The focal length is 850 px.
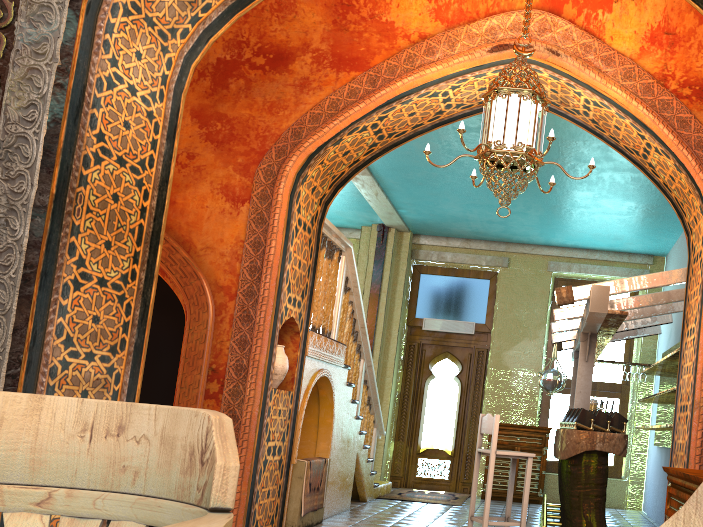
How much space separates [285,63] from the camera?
7809mm

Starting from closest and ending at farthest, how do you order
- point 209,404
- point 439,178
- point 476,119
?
point 209,404 < point 476,119 < point 439,178

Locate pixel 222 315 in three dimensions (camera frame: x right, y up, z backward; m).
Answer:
(-1.03, -0.45, -7.50)

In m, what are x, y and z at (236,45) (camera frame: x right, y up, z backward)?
(-0.96, 1.84, -7.93)

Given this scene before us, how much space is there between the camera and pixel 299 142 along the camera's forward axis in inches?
300

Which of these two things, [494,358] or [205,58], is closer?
[205,58]

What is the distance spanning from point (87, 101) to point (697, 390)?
477 cm

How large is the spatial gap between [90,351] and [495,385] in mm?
10534

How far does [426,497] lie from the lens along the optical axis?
13200 mm

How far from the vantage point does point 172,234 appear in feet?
25.4

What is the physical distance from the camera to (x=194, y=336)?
7.48 m

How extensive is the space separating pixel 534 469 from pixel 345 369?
508 centimetres

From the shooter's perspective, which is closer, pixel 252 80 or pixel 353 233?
pixel 252 80

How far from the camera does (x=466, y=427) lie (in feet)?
48.1

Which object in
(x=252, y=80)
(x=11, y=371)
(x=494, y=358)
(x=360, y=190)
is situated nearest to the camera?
(x=11, y=371)

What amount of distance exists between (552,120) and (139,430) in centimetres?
786

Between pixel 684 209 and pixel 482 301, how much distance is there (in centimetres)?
755

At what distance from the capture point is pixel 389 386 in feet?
47.8

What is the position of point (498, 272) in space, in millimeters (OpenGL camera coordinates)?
(2557, -139, -14963)

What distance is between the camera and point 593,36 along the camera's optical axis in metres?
7.15

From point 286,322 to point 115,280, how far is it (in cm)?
325

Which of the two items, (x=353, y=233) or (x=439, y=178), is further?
(x=353, y=233)

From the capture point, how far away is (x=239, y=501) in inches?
279
